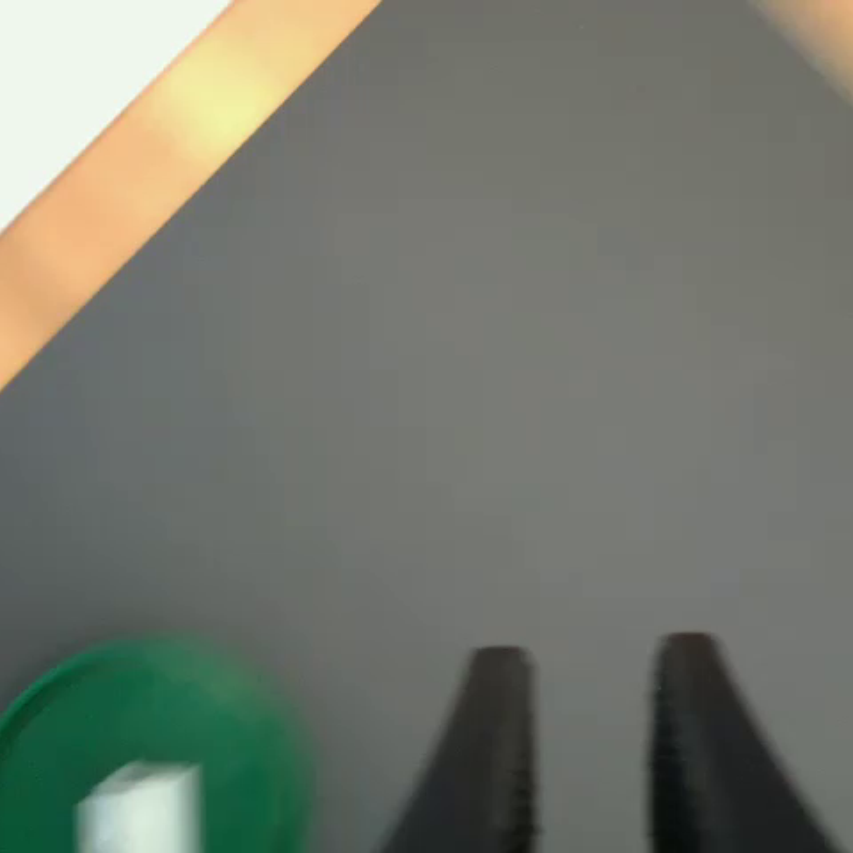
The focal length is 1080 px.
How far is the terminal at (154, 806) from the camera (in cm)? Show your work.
True span: about 3.1 cm
Endpoints: (77, 806), (201, 806)
Span in pixels = 201 - 77 = 124 px
Distance from the camera = focal length * true span / span in pixels = 1080 * 3.1 / 124 = 27.0 cm
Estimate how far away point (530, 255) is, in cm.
31.1
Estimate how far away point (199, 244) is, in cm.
30.0
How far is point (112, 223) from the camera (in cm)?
30.0
